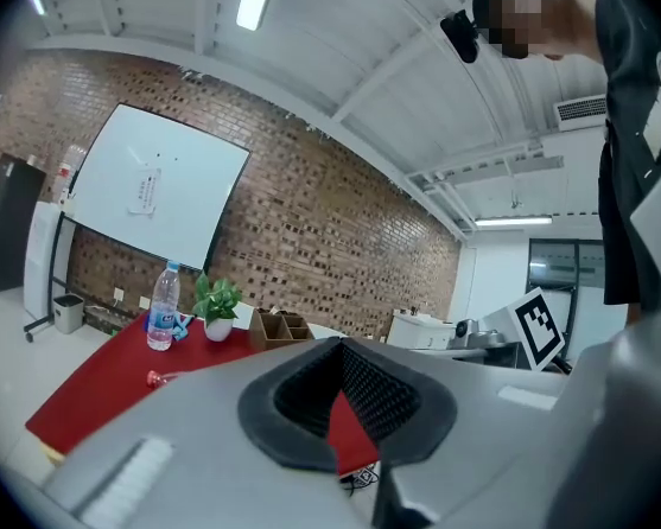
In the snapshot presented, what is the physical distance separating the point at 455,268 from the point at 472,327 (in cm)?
399.2

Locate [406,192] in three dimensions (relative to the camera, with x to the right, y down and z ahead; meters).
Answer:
(1.108, -1.047, 2.361)

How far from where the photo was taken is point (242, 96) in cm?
121.7

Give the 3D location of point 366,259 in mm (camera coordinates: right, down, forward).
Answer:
(418, -61, 2073)

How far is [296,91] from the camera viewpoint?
155.2cm

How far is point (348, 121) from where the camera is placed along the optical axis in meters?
1.84

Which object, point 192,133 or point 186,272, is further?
point 186,272

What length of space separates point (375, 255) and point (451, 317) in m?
2.56

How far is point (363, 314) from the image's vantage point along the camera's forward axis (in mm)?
2137

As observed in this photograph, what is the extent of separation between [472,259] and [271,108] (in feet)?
13.98

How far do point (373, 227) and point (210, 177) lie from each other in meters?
1.72

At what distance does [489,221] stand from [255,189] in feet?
11.76

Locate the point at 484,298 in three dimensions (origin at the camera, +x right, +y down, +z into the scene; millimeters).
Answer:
(2997, 713, 2806)

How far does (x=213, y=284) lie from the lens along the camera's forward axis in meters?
1.32

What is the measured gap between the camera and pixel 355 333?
82.79 inches

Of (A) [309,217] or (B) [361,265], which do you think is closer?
(A) [309,217]

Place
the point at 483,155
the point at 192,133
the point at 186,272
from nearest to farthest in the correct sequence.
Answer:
the point at 192,133 < the point at 186,272 < the point at 483,155

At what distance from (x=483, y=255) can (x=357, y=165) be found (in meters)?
3.19

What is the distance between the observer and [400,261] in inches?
93.62

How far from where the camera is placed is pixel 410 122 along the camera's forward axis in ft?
5.18

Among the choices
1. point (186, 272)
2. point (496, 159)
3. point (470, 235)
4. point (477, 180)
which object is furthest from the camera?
point (470, 235)

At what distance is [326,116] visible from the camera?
1630 mm

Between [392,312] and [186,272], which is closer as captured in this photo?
[186,272]
